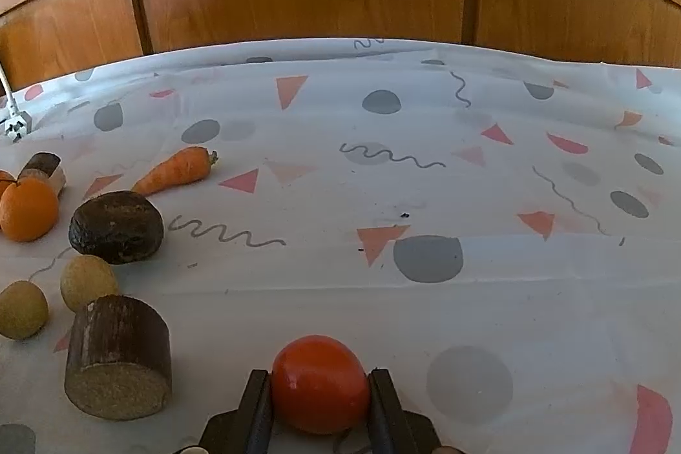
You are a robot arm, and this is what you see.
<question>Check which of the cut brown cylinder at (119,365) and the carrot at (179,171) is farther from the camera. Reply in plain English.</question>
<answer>From the camera's viewpoint, the farther of the cut brown cylinder at (119,365) and the carrot at (179,171) is the carrot.</answer>
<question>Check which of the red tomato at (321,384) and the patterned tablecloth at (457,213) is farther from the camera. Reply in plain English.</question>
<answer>From the camera's viewpoint, the farther of the red tomato at (321,384) and the patterned tablecloth at (457,213) is the patterned tablecloth.</answer>
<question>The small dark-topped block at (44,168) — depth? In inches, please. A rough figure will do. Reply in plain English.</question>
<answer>The small dark-topped block at (44,168) lies at roughly 8 inches from the camera.</answer>
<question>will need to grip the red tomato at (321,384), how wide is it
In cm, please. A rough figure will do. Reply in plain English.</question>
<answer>In reality, the red tomato at (321,384) is 3 centimetres wide.</answer>
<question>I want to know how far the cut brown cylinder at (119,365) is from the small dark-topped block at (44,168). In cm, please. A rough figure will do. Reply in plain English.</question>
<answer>The actual distance between the cut brown cylinder at (119,365) and the small dark-topped block at (44,168) is close to 19 centimetres.</answer>
